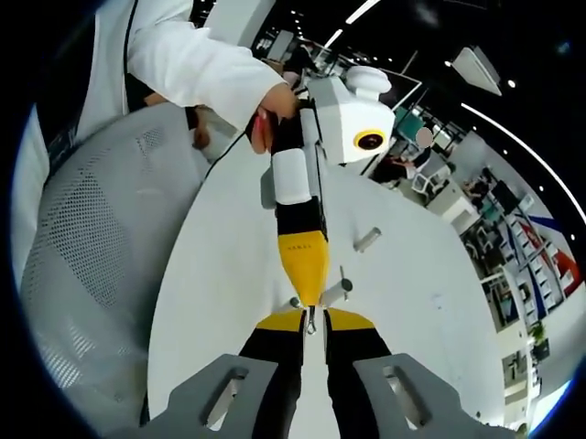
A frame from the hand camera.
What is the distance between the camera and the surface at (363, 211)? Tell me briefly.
I'd say 50.2cm.
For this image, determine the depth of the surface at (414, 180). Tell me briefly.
Estimated at 217.1cm.
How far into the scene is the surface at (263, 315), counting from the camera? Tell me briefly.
22.9cm from the camera.
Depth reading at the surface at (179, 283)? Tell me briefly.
About 20.4cm from the camera.
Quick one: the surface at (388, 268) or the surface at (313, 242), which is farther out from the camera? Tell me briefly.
The surface at (388, 268) is the more distant one.
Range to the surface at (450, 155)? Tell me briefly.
About 400.0cm.
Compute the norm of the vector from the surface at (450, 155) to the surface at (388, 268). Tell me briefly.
My estimate is 563.5cm.
